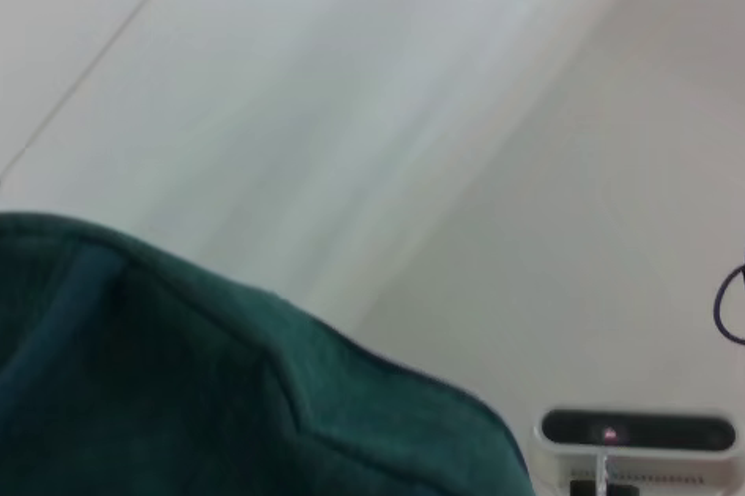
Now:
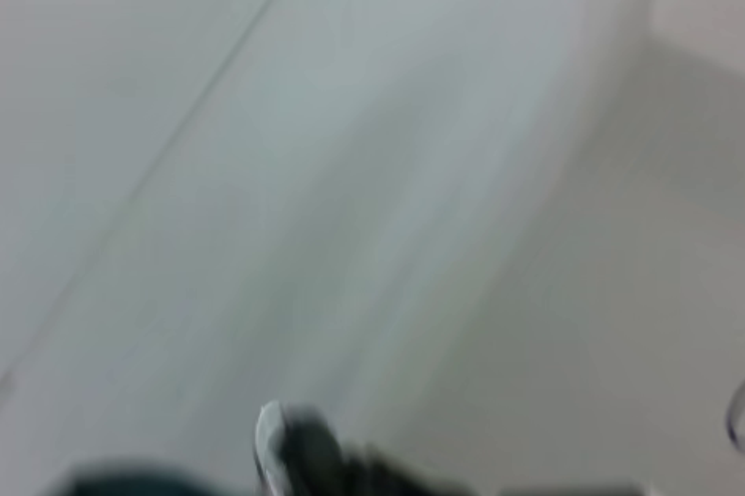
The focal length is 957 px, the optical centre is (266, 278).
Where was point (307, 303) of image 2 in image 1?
[305, 160]
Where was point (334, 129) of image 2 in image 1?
out of view
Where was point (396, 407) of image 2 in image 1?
[380, 279]
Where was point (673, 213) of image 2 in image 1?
[683, 108]
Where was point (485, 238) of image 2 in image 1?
[491, 116]
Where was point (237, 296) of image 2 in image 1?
[234, 143]
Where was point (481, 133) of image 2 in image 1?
out of view
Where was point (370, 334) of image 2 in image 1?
[364, 201]
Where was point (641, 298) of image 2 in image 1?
[639, 192]
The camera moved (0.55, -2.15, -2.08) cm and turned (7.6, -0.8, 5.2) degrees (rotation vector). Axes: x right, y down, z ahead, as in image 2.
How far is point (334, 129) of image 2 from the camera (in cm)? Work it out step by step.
In image 1: out of view, so can't triangulate
Estimated depth ≈ 87.7 cm
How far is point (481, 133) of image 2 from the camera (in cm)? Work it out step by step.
In image 1: out of view, so can't triangulate
Estimated depth ≈ 121.6 cm
